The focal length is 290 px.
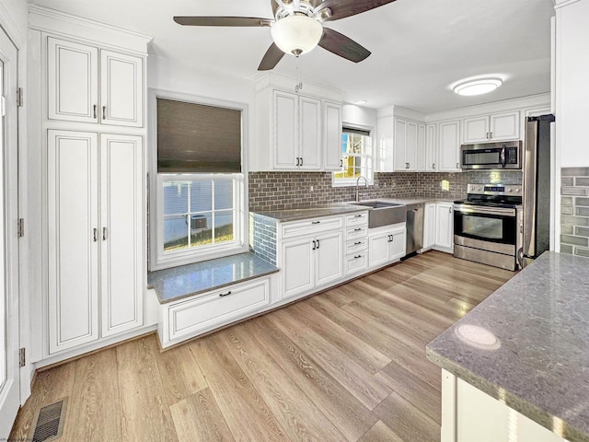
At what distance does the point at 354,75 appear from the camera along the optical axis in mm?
3145

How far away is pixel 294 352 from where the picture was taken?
2229mm

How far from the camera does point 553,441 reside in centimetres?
58

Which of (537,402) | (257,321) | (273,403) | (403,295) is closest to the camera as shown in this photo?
(537,402)

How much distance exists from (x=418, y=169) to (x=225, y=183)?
11.8ft

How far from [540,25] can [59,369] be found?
4.32 metres

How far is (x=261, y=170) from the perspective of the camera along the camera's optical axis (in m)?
3.25

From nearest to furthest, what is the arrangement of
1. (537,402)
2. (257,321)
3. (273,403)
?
(537,402)
(273,403)
(257,321)

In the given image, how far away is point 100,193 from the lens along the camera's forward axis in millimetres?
2133

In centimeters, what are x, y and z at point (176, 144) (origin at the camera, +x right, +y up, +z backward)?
(-115, 75, -277)

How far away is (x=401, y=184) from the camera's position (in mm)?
5434

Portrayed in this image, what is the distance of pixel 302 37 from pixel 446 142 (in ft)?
14.5

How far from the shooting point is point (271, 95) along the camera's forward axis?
3.05 metres

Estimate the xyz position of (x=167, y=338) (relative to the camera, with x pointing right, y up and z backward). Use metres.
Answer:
(-1.00, -0.92, -2.23)

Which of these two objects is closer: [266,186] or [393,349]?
[393,349]

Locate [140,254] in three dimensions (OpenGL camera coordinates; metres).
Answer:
(-1.26, -0.27, -2.34)

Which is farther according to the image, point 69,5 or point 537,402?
point 69,5

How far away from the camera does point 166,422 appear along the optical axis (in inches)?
63.1

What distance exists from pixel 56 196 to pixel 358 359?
2.45 metres

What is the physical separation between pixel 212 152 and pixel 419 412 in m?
2.76

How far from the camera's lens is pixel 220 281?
8.30 feet

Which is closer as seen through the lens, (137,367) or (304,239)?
(137,367)

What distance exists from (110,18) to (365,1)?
70.7 inches
